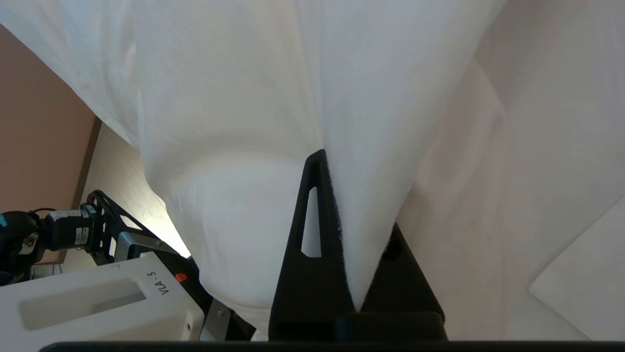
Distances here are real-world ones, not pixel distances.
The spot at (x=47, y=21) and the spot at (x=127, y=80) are 25.9 centimetres apart.
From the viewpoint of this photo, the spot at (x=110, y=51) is 37.2 centimetres away.
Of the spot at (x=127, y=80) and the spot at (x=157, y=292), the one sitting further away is the spot at (x=157, y=292).
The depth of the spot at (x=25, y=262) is 61.2 centimetres.
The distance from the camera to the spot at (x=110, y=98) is 42.9 centimetres.
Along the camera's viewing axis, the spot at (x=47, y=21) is 48.4 centimetres out.
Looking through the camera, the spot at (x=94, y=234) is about 69.9 centimetres away.
